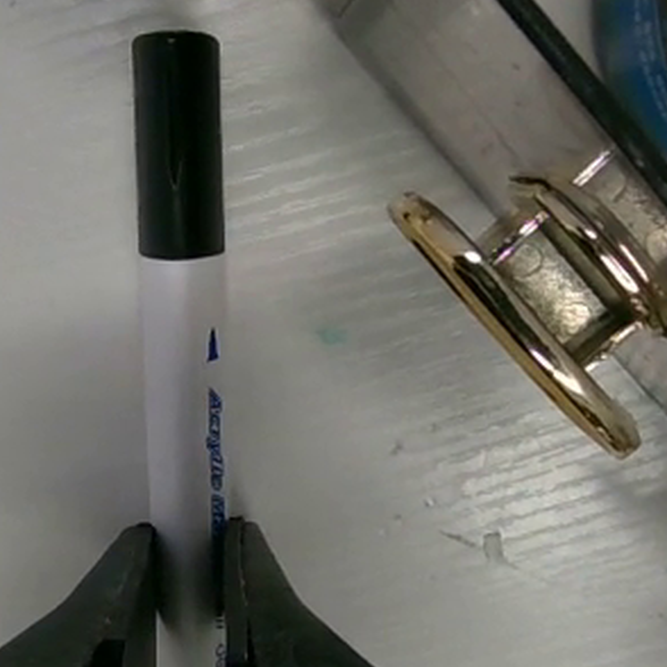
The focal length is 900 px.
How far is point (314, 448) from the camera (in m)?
0.147
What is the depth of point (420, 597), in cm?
15.4
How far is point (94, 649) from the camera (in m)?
0.094
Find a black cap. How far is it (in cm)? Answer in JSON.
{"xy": [178, 62], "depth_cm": 11.9}
